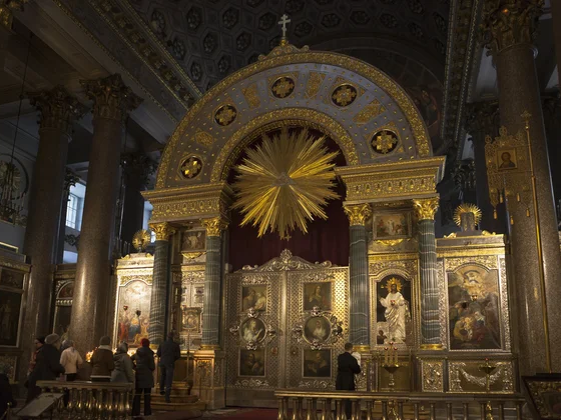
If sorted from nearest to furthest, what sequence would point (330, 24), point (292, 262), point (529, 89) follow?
point (529, 89) → point (292, 262) → point (330, 24)

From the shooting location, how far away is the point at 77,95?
17223 mm

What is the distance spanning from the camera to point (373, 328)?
39.1ft

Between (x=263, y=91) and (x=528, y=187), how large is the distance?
7.06 meters

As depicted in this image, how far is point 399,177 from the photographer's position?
476 inches

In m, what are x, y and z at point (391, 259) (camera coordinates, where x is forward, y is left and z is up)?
(12.20, -2.30, -1.03)

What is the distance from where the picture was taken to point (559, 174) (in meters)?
15.7

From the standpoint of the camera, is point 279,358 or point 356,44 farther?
point 356,44

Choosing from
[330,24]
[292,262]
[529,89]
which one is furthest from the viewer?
[330,24]

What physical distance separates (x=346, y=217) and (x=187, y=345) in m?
4.56

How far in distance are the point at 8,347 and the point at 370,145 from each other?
965cm

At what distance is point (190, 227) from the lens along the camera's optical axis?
1396 cm

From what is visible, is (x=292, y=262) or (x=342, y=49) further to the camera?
(x=342, y=49)

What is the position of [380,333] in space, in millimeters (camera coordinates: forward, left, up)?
(11880, -2019, -2505)

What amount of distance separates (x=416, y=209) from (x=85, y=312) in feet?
25.5

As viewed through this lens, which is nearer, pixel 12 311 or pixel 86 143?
pixel 12 311

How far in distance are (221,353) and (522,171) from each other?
23.9 ft

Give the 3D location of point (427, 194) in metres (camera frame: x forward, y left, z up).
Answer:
(11.72, -2.94, 0.31)

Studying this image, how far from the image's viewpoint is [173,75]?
57.6 ft

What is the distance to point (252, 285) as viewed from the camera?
13213 mm

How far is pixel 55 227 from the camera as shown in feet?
51.1

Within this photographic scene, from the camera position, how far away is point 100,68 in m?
15.1

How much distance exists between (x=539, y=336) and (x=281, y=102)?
7331 millimetres
